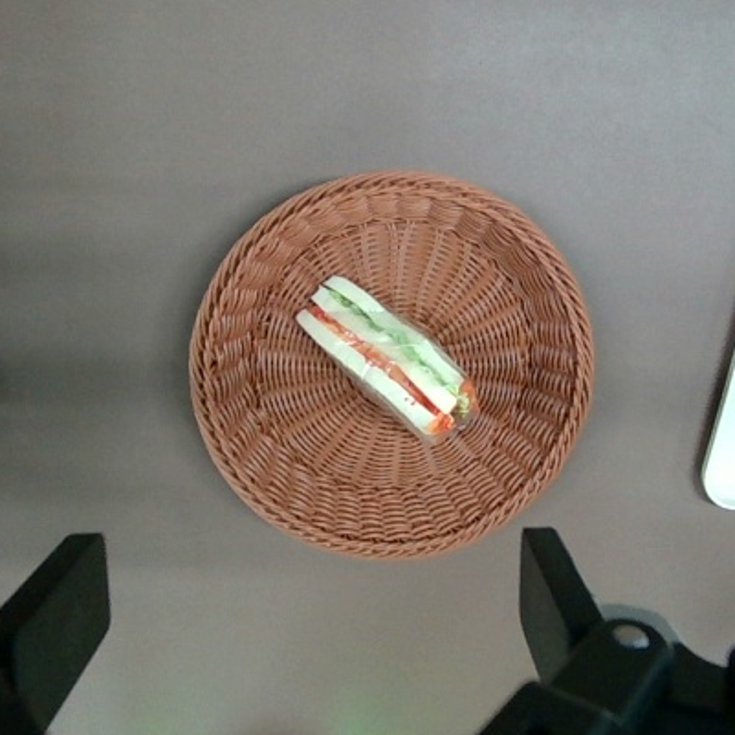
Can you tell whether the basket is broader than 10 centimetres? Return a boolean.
true
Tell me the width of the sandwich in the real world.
5.1 centimetres
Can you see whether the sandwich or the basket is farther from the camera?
the basket
